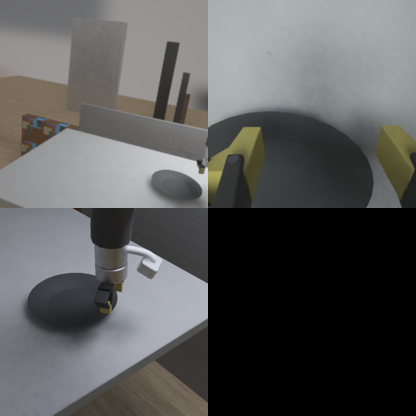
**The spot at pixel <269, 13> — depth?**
127mm

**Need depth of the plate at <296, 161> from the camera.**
187mm

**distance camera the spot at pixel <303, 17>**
129mm

